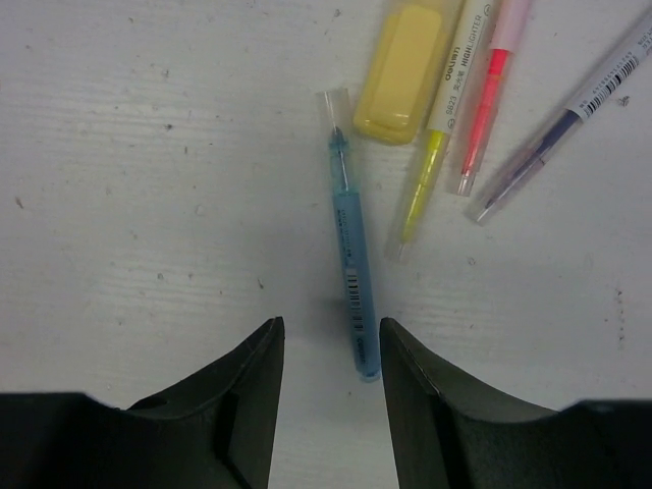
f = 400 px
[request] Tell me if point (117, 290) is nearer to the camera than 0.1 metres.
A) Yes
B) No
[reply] B)
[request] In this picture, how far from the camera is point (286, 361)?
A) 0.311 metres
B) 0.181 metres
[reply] B)
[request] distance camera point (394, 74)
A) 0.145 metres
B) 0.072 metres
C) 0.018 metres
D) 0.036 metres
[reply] A)
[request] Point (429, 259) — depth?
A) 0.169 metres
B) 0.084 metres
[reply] A)
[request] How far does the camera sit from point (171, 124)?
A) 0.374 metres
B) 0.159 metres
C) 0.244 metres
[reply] B)
